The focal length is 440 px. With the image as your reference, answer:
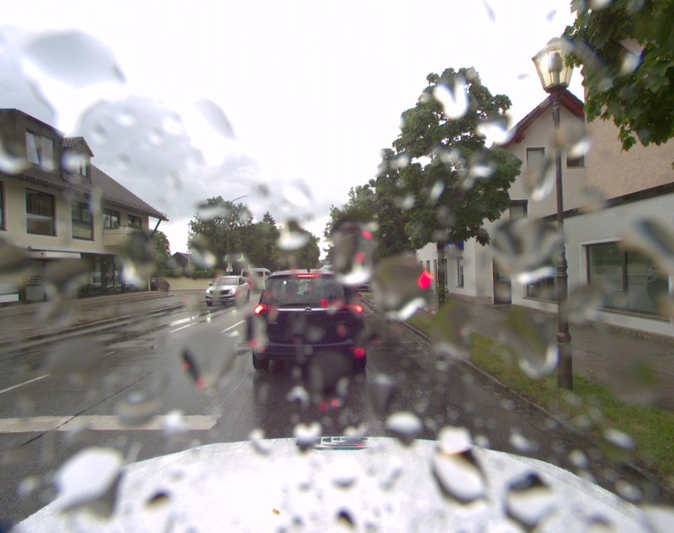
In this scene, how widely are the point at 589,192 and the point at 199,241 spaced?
140 feet

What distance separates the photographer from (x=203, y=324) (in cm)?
1390

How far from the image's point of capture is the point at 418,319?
13.4 meters

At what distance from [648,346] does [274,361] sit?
6884 mm

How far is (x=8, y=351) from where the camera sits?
401 inches

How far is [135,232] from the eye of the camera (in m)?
28.6

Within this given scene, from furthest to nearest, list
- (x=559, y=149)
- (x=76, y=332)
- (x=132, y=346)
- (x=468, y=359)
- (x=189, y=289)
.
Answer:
(x=189, y=289) → (x=76, y=332) → (x=132, y=346) → (x=468, y=359) → (x=559, y=149)

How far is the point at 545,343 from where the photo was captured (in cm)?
888

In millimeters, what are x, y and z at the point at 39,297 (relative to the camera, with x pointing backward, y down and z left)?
(-21192, 1527, 14733)

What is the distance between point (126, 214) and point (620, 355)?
30400 mm

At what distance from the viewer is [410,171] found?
10914 millimetres

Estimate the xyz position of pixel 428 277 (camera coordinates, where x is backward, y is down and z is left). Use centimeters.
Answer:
(-3279, 84, -674)

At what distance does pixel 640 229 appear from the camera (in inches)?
354

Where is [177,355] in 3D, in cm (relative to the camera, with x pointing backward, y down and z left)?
(-854, 173, 316)

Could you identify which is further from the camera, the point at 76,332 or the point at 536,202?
the point at 536,202

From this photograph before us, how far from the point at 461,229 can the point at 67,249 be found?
2161 centimetres

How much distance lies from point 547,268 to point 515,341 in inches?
194

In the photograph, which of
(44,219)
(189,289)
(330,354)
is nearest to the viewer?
(330,354)

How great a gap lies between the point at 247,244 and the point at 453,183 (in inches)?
1681

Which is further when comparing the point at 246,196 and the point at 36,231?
the point at 246,196

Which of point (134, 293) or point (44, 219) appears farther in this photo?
point (134, 293)

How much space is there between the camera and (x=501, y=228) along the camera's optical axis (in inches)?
801

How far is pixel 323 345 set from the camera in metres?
6.28
